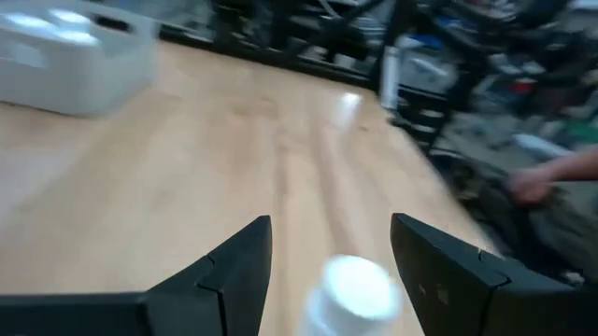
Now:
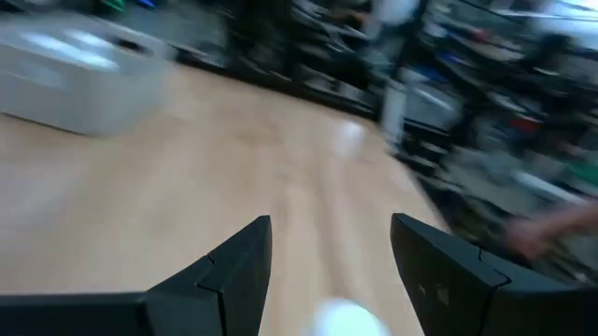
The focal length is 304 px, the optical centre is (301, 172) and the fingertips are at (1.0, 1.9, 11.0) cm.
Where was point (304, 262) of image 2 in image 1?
[307, 227]
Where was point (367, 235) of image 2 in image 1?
[370, 201]
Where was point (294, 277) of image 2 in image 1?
[299, 240]
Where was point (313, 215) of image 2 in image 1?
[314, 183]
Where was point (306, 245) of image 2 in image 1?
[308, 211]
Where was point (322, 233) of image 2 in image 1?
[324, 200]
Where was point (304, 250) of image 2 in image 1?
[306, 216]
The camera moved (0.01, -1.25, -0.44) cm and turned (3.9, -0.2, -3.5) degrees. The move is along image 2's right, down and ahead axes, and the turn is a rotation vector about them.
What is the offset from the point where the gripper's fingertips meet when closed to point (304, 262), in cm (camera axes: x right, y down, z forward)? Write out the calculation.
In image 1: (307, 227)
Lens distortion: small, but the shift is too small to rely on once the turn is undone
Depth by eye ≈ 29.0 cm
Right of the camera = (x − centre x) × depth / focal length = (304 − 301) × 29.0 / 304 = 0.3 cm
Down from the camera = (y − centre y) × depth / focal length = (262 − 172) × 29.0 / 304 = 8.6 cm
From the fingertips = (right, down, depth) − fingertips = (0.3, 8.6, 29.0) − (1.0, 1.9, 11.0) = (-0.7, 6.7, 18.0) cm
Is that point where the fingertips would close? no
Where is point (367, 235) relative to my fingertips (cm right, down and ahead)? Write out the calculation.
In image 1: (370, 201)
Lens distortion: small
With the camera's turn undone = (370, 201) rotated by (-3.9, 0.2, 3.5) degrees = (369, 226)
Disparity in y = 226 − 235 = -9 px, too small to triangulate
Depth by eye ≈ 35.8 cm
Right of the camera = (x − centre x) × depth / focal length = (367 − 301) × 35.8 / 304 = 7.8 cm
Down from the camera = (y − centre y) × depth / focal length = (235 − 172) × 35.8 / 304 = 7.4 cm
From the fingertips = (right, down, depth) − fingertips = (7.8, 7.4, 35.8) − (1.0, 1.9, 11.0) = (6.8, 5.5, 24.8) cm
Is that point where the fingertips would close? no
